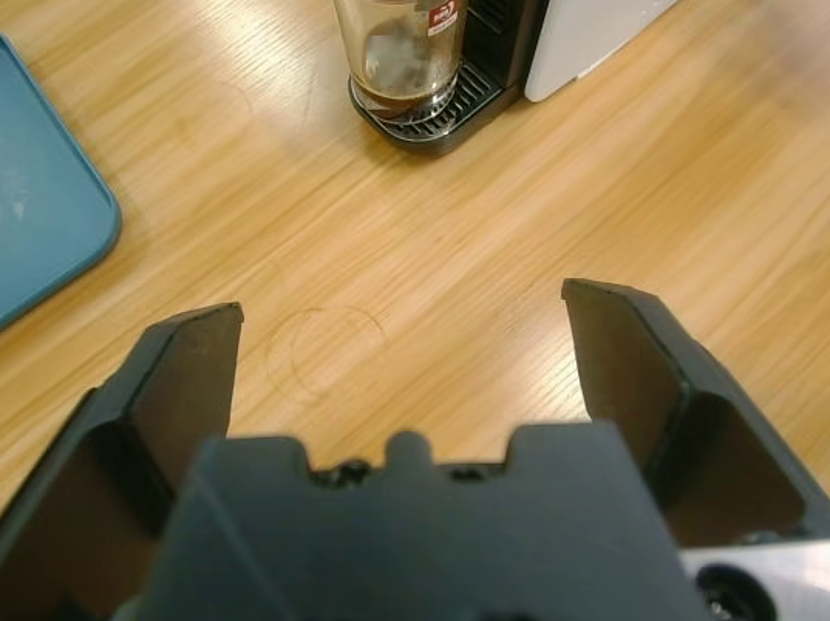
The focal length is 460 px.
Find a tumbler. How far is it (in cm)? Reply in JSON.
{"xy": [399, 30], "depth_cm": 22.0}
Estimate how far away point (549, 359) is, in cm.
27.3
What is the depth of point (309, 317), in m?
0.28
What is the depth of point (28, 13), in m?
0.36
